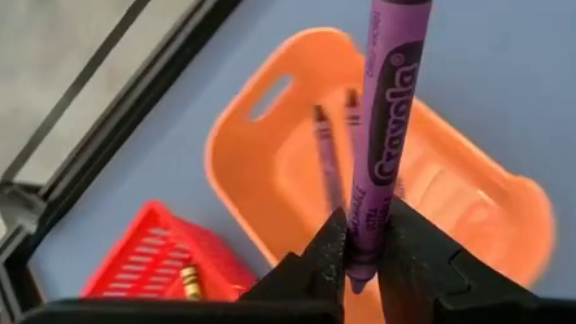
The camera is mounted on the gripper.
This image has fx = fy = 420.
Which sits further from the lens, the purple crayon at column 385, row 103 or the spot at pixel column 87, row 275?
The spot at pixel column 87, row 275
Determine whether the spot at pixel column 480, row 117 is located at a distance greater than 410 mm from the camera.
No
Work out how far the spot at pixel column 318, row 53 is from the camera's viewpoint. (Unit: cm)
22.7 cm
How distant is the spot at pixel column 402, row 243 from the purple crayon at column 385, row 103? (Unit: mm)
27 mm
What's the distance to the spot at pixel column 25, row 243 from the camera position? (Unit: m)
0.355 m
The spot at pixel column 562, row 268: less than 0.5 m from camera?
Yes
